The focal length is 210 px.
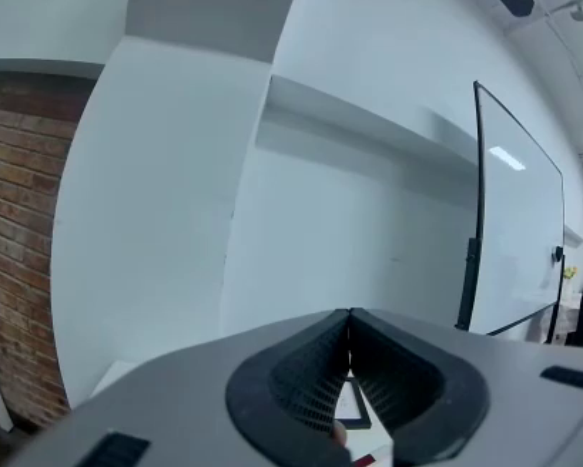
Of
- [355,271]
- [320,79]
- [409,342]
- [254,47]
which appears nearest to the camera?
[409,342]

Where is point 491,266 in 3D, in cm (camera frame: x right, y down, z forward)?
(60.2, 12.6, 48.5)

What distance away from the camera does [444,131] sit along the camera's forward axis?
0.596 m

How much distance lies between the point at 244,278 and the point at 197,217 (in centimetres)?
27.0

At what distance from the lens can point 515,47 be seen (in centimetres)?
81.7

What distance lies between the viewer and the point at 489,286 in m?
0.488

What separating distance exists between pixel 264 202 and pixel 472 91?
3.520 ft

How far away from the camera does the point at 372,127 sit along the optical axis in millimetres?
607

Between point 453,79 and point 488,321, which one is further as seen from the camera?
point 453,79

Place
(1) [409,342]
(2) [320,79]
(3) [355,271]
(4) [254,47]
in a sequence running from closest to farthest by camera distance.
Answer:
(1) [409,342], (4) [254,47], (2) [320,79], (3) [355,271]

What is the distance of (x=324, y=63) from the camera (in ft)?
1.616

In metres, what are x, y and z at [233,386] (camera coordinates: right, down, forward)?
(-0.018, 0.042, 0.055)

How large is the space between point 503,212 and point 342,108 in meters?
0.647

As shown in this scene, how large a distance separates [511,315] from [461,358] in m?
0.958

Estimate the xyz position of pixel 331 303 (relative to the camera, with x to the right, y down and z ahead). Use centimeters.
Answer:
(12.6, 23.8, 70.3)

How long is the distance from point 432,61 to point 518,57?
1614mm

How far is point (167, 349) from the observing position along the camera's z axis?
0.430 metres

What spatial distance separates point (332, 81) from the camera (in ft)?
1.643

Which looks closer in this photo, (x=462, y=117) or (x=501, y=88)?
(x=462, y=117)

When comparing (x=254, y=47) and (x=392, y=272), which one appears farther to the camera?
(x=392, y=272)

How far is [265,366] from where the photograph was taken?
0.208 ft

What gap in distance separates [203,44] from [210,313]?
59.0cm

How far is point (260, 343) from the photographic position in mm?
80
